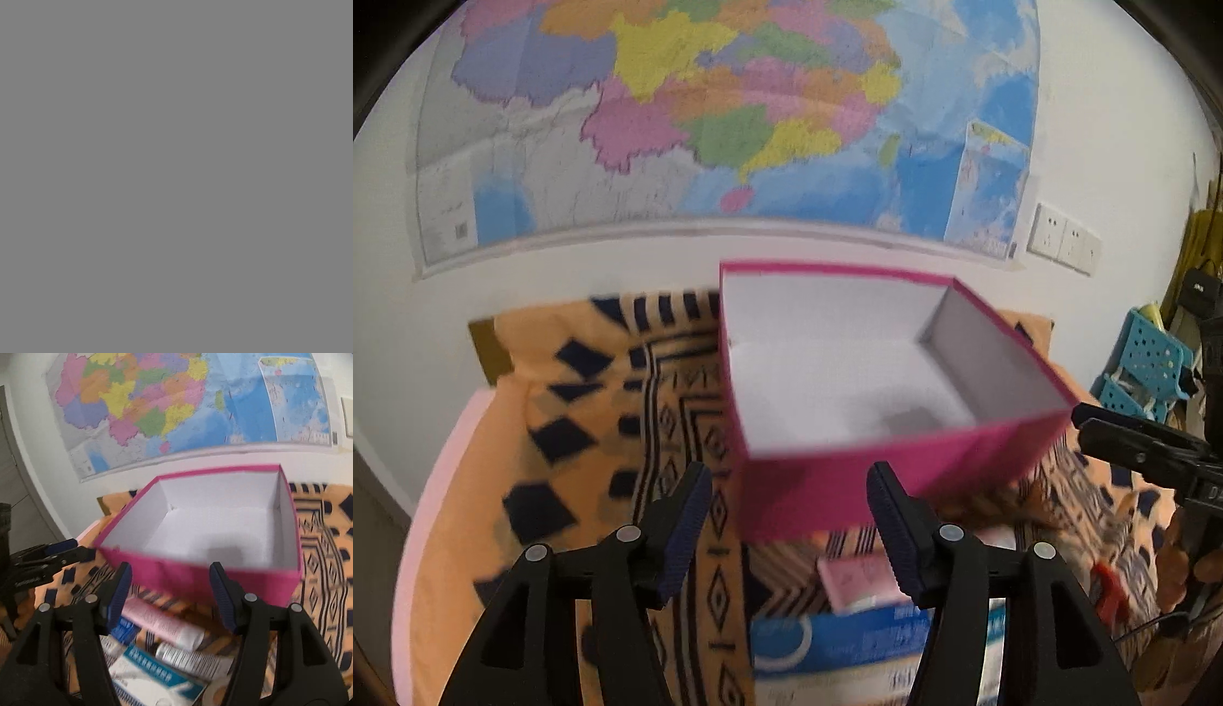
[request] What's the depth to the small pink packet at pixel (864, 582)?
a. 3.7 in
b. 2.0 in
c. 7.0 in
d. 13.1 in
[reply] c
[request] What's the depth to the spot at pixel (855, 150)?
a. 6.9 in
b. 12.1 in
c. 21.2 in
d. 37.3 in
[reply] b
[request] What's the depth to the spot at pixel (800, 501)?
a. 5.0 in
b. 7.1 in
c. 10.0 in
[reply] b
[request] What's the depth to the spot at pixel (1005, 506)?
a. 17.5 in
b. 31.0 in
c. 9.9 in
[reply] c
[request] What's the depth to the blue packet at pixel (842, 641)?
a. 3.6 in
b. 5.6 in
[reply] b
[request] What's the depth to the patterned cloth at pixel (570, 435)?
a. 10.3 in
b. 6.1 in
[reply] a
